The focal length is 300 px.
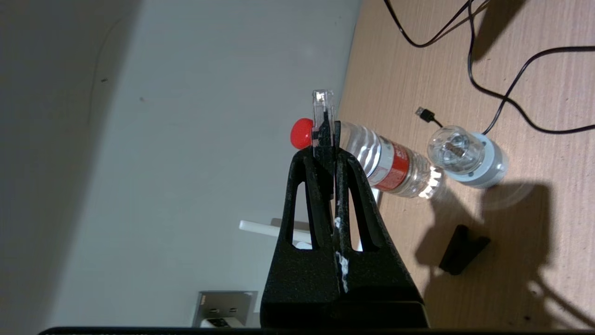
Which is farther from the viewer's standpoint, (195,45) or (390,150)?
(195,45)

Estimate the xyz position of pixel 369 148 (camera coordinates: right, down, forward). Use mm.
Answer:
(85, -26, 350)

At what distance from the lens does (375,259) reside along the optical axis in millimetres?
80

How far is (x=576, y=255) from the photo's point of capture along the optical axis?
28.6cm

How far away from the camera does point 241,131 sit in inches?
20.40

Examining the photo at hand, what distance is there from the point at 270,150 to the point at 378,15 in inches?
13.66

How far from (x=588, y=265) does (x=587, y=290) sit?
22mm

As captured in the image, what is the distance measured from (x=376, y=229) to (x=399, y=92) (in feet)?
1.545

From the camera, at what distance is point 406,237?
0.437 meters

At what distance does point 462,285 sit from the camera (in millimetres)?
362

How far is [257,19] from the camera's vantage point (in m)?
0.524

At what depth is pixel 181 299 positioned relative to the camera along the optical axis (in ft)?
1.558

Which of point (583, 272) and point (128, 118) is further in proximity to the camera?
point (128, 118)

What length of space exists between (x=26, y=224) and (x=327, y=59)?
549 millimetres

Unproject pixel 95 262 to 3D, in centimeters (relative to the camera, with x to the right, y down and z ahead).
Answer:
(-27.6, 12.6, 41.0)

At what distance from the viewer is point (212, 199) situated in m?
0.496

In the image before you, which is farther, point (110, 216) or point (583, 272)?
point (110, 216)
